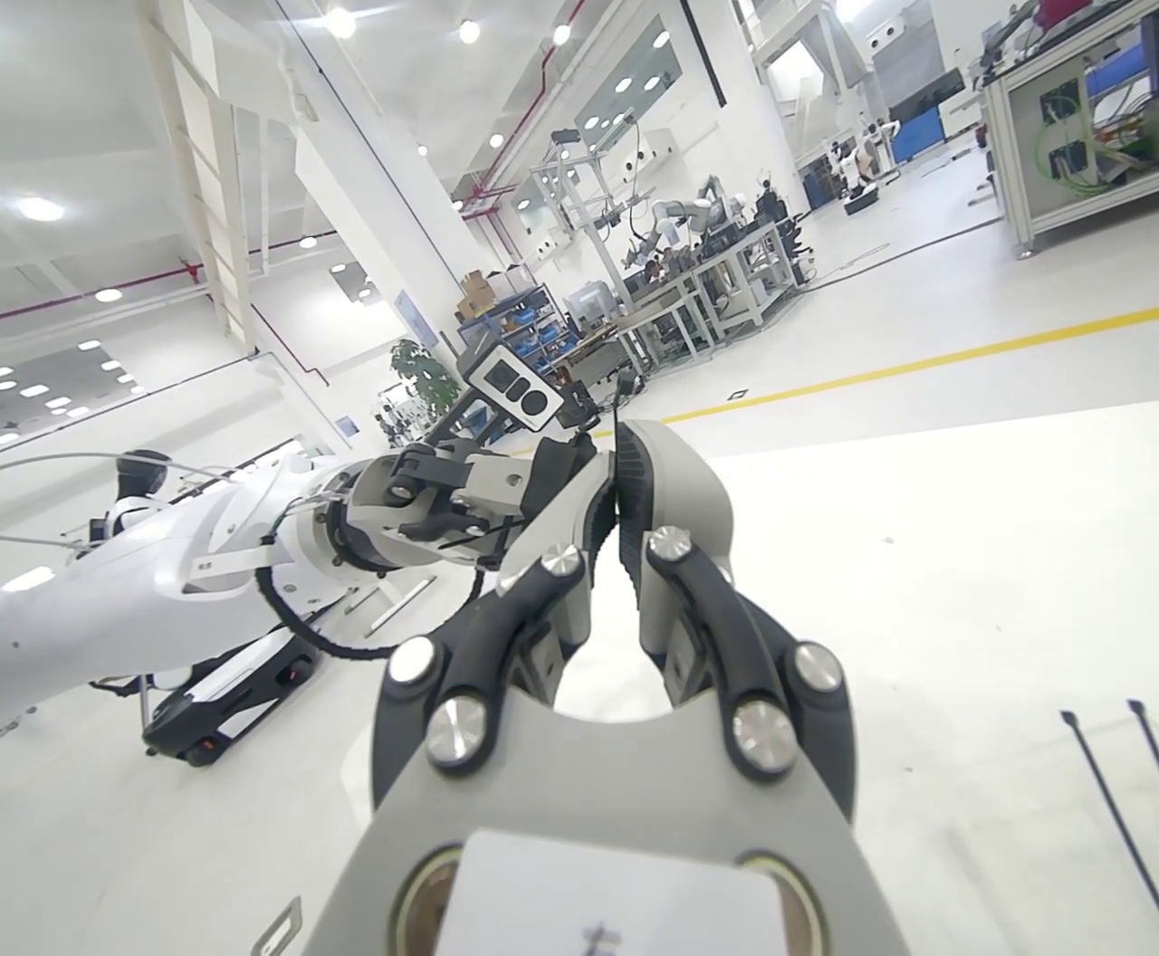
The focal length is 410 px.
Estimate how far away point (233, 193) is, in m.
4.707
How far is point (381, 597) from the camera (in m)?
2.750
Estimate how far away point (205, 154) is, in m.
4.323
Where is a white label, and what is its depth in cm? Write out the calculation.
Pixel: (525, 894)
Edge pixels: (453, 893), (778, 893)
Size in pixels = 778 − 453 = 325 px
Actual size ≈ 3.6 cm
Distance from the camera = focal length × actual size / size in pixels = 410 × 3.6 / 325 = 4.5 cm
